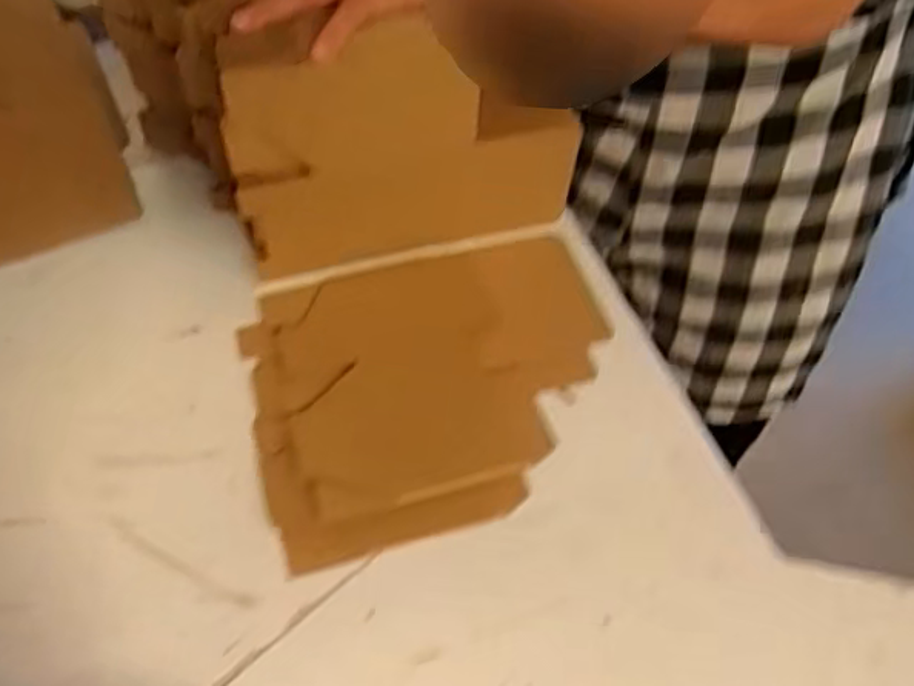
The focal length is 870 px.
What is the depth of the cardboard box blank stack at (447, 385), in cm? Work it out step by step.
Edge pixels: (253, 427), (610, 335)
Actual span ≈ 26.1 cm
Span in pixels = √((610 - 253)² + (427 - 335)²) = 369 px
Depth = focal length · actual span / span in pixels = 870 · 26.1 / 369 = 61.5 cm
